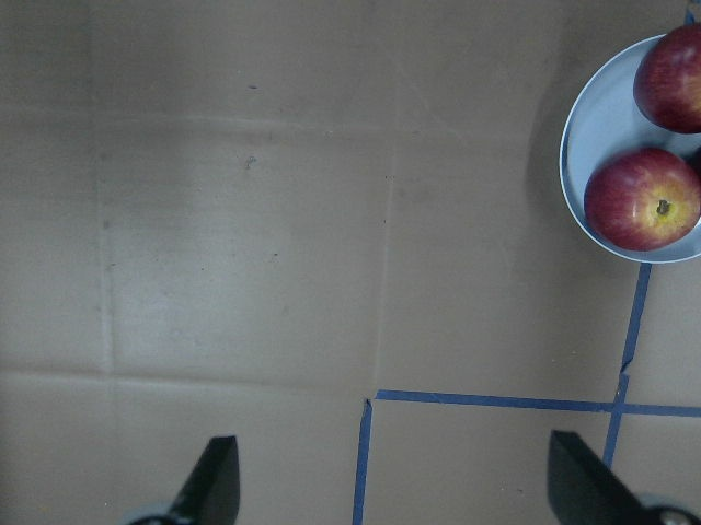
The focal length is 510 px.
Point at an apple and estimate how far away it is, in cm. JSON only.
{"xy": [643, 194], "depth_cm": 36.5}
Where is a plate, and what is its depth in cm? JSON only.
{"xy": [607, 125], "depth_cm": 41.8}
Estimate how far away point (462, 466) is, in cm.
49.5
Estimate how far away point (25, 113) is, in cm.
42.0
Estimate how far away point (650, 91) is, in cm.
37.2
